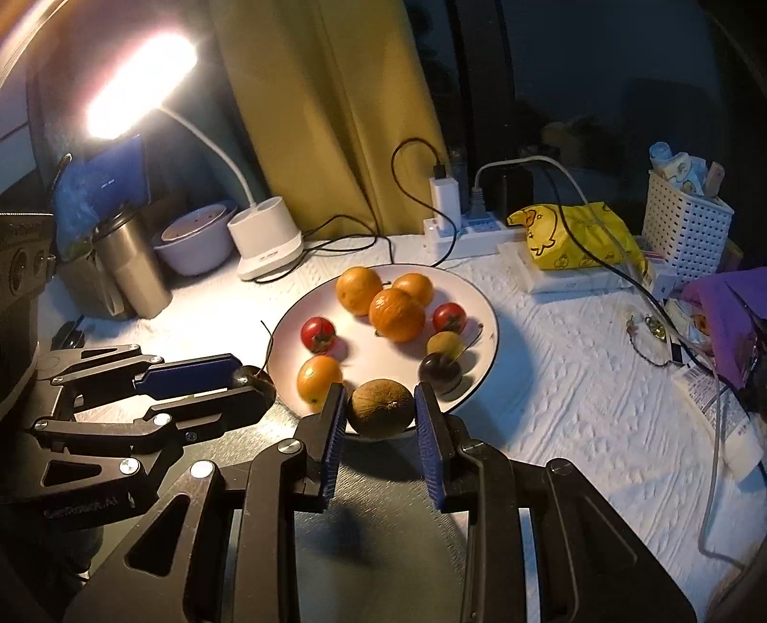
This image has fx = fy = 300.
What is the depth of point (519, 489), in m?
0.061
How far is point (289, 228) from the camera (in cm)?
40.2
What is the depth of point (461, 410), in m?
0.186
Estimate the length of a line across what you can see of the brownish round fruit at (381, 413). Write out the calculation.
Actual size: about 2.4 cm
Endpoints: (381, 378), (381, 437)
Apparent size = 437 - 378 = 59 px
